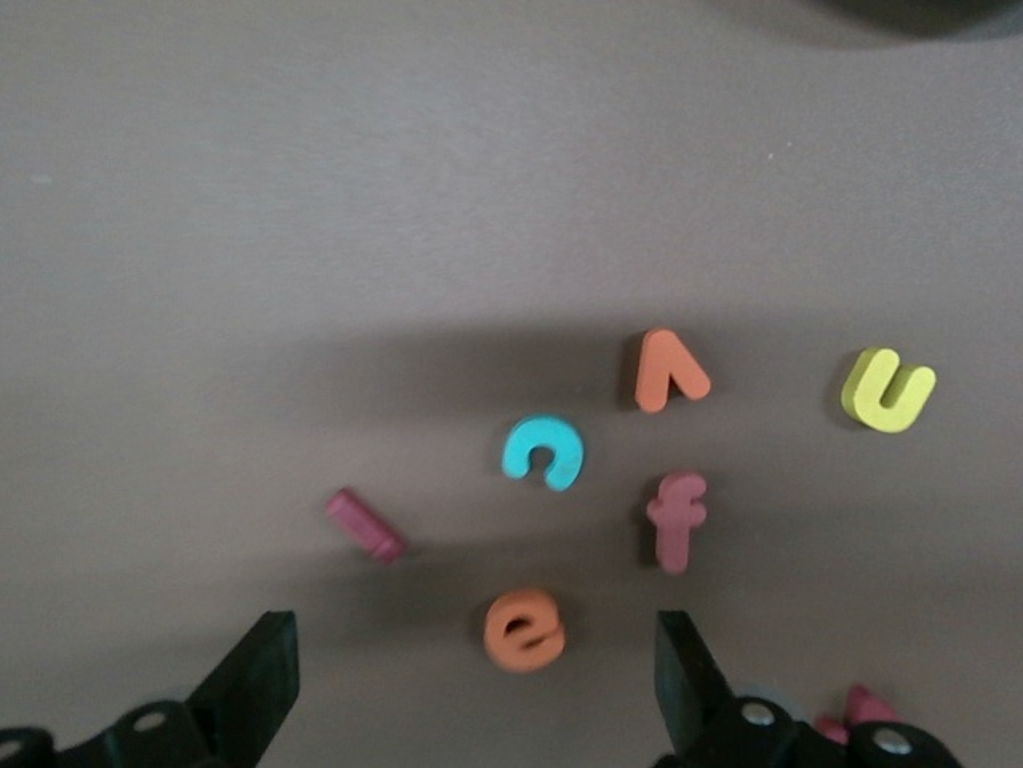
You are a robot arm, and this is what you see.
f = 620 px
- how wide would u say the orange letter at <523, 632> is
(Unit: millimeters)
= 26
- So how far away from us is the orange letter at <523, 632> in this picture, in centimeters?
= 20.5
